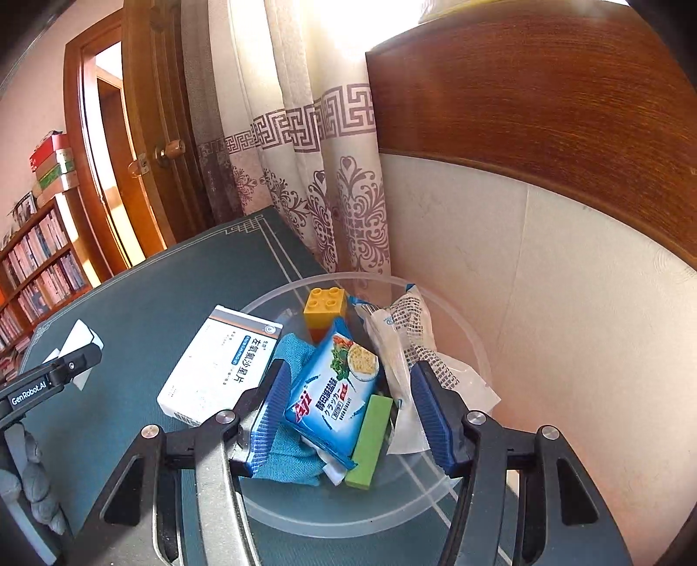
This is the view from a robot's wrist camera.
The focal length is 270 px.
- how far away is the point at (327, 206) from the camera in this shot
Round it.
- 27 centimetres
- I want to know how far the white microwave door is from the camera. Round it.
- no white microwave door visible
- Is the point at (561, 290) or the point at (360, 166) the nearer one?
- the point at (561, 290)
- Give a pixel on the blue cracker packet, and its distance along the optical axis in centimeters.
- (336, 392), 16 centimetres
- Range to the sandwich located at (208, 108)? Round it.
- can't see any sandwich
- Can the camera see the white wrapper right now?
- yes
- Where in the image do you see a wall, and how far from the camera (in centimeters)?
- (545, 283), 14 centimetres
- How far is the white medicine box from me, looking through this camera? Round it.
- 17 centimetres
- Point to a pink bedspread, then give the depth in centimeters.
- pink bedspread not found
